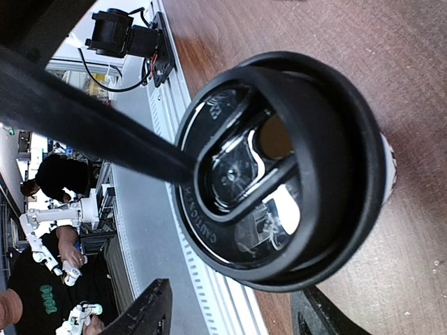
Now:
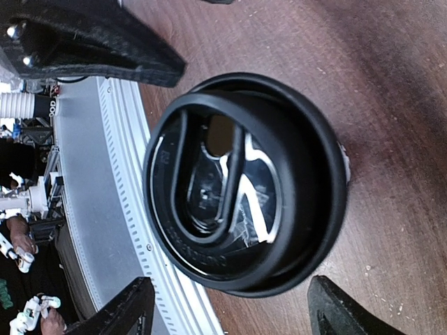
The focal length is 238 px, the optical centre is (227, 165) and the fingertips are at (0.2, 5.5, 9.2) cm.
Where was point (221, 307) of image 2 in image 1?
[271, 316]
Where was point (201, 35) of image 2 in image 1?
[247, 34]
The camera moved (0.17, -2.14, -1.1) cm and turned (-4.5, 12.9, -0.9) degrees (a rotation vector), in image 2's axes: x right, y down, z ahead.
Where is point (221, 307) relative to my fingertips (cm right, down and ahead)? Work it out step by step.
Match in image 1: (271, 316)
Lens distortion: too large to triangulate
Estimated depth ~ 24.1 cm
Right of the camera ~ -0.7 cm
Down from the camera ~ 16.4 cm
From the fingertips = (right, down, depth) - fingertips = (-0.7, 16.4, 24.1) - (0.2, 5.5, 9.2) = (-0.9, 10.9, 14.9) cm
If I closed now, would that point be between the fingertips? no
